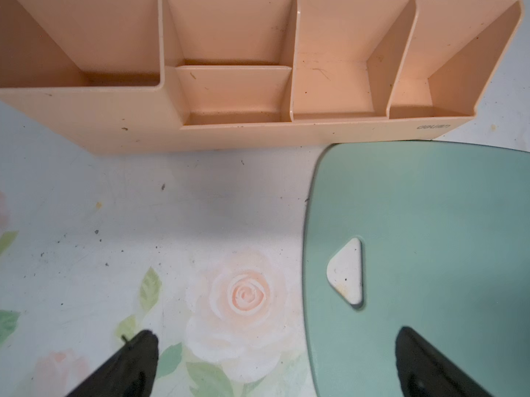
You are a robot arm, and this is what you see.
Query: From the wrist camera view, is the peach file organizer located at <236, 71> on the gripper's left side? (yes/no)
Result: yes
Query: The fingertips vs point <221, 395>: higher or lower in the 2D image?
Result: higher
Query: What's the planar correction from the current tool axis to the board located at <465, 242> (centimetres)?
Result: right 18.5 centimetres; down 6.9 centimetres
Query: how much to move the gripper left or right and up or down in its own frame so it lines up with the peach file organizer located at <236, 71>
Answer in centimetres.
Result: left 2.8 centimetres; up 7.7 centimetres
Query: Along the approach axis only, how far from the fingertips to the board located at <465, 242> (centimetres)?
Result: 13.0 centimetres
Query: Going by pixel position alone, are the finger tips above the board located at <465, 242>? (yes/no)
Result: no
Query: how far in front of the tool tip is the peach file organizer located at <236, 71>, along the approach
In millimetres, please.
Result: 119 millimetres
